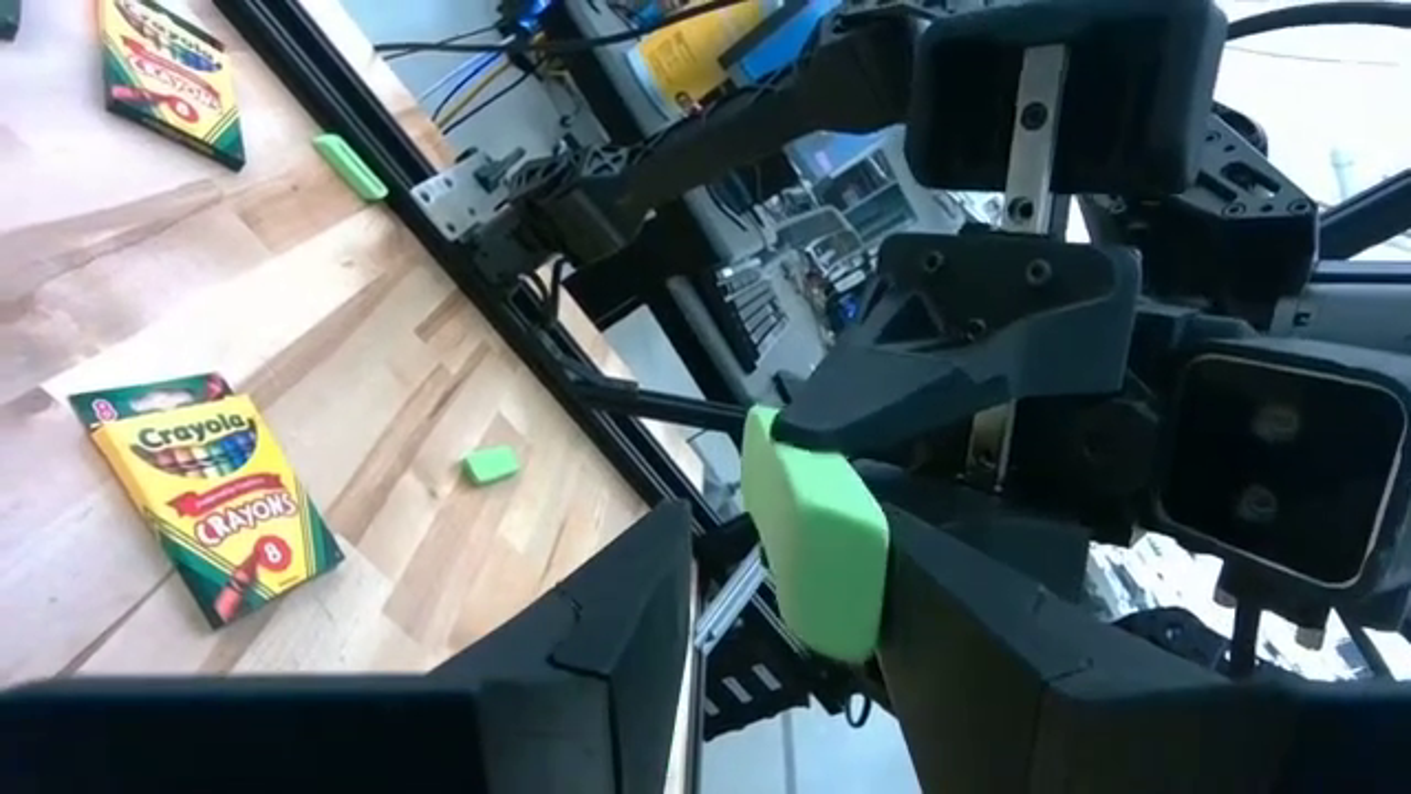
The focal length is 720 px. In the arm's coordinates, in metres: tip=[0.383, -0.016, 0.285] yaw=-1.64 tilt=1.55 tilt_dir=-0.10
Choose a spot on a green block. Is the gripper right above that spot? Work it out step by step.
Green block: pixel (810, 506)
Spot straight below the gripper: (777, 528)
Gap right in the image ≈ -0.007 m (measured in the arm's xy plane; from this camera angle, the point appears right of the landing spot)
Gap up in the image ≈ -0.013 m (measured in the arm's xy plane; from this camera angle, the point appears above the landing spot)
Image right, in the arm's axes = (cos(yaw), sin(yaw)) = (cos(-1.64), sin(-1.64)) = (-0.069, -0.998)
Image up, in the arm's axes = (-sin(yaw), cos(yaw)) = (0.998, -0.069)
Move = gap right * image right + gap up * image up = -0.007 * (-0.069, -0.998) + (-0.013) * (0.998, -0.069) = (-0.012, 0.008) m
Goal = tip + move = (0.383, -0.016) + (-0.012, 0.008) = (0.371, -0.008) m
Distance to move = sqrt((-0.012)^2 + 0.008^2) = 0.014 m
Lined up (within 0.02 m)? 0.014 < 0.02, so yes
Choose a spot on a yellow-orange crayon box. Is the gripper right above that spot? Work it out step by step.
Yellow-orange crayon box: pixel (192, 455)
Spot straight below the gripper: (777, 528)
Gap right in the image ≈ -0.065 m
Gap up in the image ≈ 0.189 m
Image right, in the arm's axes = (cos(yaw), sin(yaw)) = (cos(-1.64), sin(-1.64)) = (-0.069, -0.998)
Image up, in the arm's axes = (-sin(yaw), cos(yaw)) = (0.998, -0.069)
Move = gap right * image right + gap up * image up = -0.065 * (-0.069, -0.998) + 0.189 * (0.998, -0.069) = (0.193, 0.052) m
Goal = tip + move = (0.383, -0.016) + (0.193, 0.052) = (0.576, 0.036) m
Distance to move = sqrt(0.193^2 + 0.052^2) = 0.200 m
Lined up (within 0.02 m)? 0.200 >= 0.02, so no
